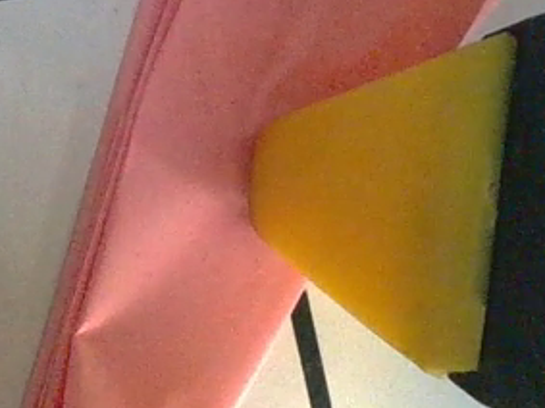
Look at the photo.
**Would you say pixel (x=6, y=131) or pixel (x=259, y=401) is farther from the camera?**
The more distant is pixel (x=259, y=401).

**Depth estimate for pixel (x=445, y=216), please. In mm, please.**
Depth: 75 millimeters.

**What depth would a depth sensor at the camera report for pixel (x=309, y=268) (mm)?**
92 millimeters from the camera.

**camera to pixel (x=368, y=158) distance pls
In mm, please.**
Somewhere near 84 millimeters.

**Calculate the distance from pixel (x=445, y=216) to pixel (x=22, y=178). In mm, please.**
It's about 45 millimeters.

**Quick one: depth of pixel (x=22, y=178) (mm)?**
82 millimeters.

**Work out how far pixel (x=201, y=203) is from the camera's viewpoint. In mm, please.**
Close to 98 millimeters.

